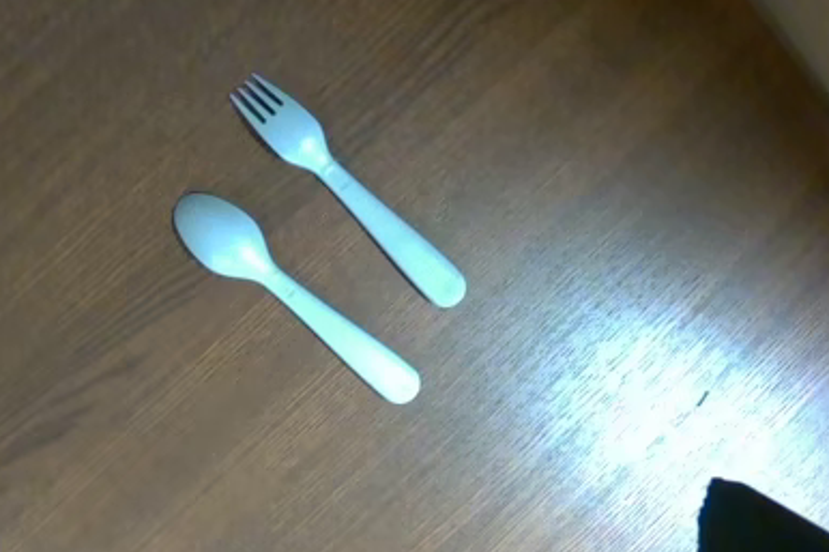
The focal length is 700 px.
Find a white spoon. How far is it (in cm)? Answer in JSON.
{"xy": [220, 233], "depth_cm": 35.3}
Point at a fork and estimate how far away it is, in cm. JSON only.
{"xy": [273, 112], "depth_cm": 35.2}
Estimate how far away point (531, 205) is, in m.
0.379
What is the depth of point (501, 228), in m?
0.379
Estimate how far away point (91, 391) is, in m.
0.362
